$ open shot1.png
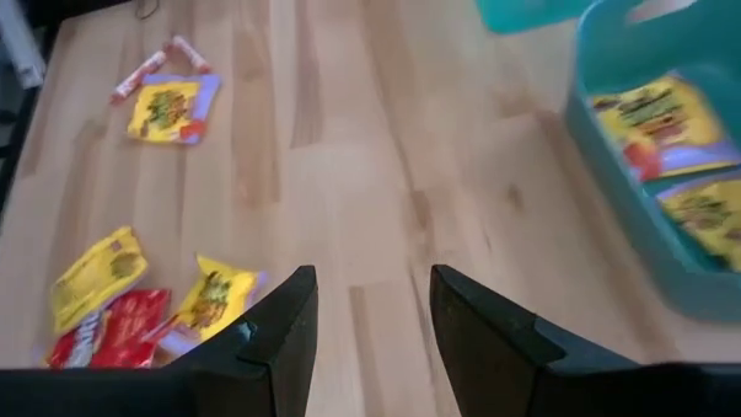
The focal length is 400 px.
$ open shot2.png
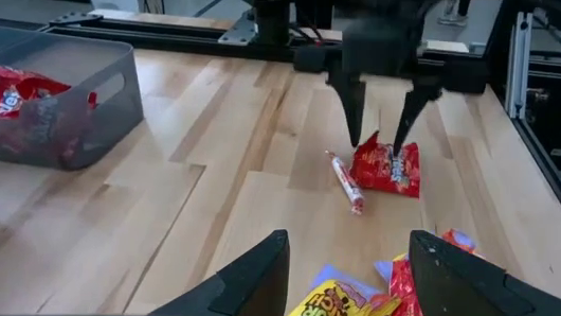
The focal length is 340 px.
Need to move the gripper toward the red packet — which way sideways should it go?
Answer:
Right
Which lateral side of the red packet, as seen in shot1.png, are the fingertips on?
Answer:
Right
